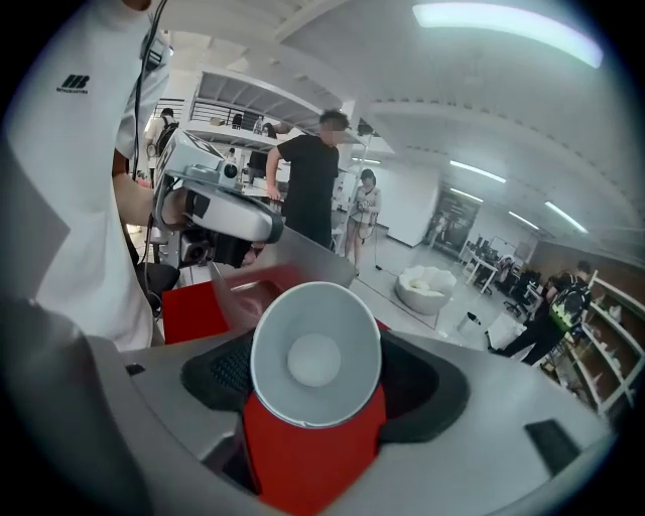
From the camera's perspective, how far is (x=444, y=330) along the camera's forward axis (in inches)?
62.86

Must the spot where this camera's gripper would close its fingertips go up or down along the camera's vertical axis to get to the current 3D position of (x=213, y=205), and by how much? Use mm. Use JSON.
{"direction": "up", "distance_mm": 93}

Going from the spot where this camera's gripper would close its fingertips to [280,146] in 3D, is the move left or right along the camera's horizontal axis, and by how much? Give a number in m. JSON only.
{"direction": "left", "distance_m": 0.304}

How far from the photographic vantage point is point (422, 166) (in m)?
4.198

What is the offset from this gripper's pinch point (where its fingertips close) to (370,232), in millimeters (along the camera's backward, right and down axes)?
(-2244, 803, -428)

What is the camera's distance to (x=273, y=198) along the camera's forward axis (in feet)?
3.966

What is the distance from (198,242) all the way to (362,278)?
248.2cm

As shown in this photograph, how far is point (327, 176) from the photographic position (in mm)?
1212

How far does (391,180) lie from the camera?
506.1 cm

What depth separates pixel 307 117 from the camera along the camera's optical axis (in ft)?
4.301

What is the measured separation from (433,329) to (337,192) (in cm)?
225.2

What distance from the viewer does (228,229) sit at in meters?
0.106

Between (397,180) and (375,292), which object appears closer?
(375,292)

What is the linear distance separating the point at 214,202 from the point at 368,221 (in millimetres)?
2307

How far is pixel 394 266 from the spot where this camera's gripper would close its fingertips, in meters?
3.496

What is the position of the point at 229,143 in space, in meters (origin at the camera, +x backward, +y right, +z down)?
(-1.246, -0.967, -1.188)

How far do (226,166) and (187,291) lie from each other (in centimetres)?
54.2

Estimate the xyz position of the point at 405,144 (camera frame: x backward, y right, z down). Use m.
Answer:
(-3.354, 2.372, -3.106)

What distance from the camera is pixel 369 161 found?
5.290m

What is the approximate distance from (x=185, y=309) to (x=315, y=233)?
44.13 inches

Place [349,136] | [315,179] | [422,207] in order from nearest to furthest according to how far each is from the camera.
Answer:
[315,179] → [349,136] → [422,207]

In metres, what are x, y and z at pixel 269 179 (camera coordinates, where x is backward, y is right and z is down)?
(-1.168, -0.430, -0.640)

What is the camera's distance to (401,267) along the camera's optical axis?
10.533ft

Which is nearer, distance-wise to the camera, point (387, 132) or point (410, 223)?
point (387, 132)

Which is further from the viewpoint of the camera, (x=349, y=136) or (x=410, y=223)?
(x=410, y=223)

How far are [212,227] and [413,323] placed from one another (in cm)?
223.2

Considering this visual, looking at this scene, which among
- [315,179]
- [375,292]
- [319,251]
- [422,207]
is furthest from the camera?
[422,207]
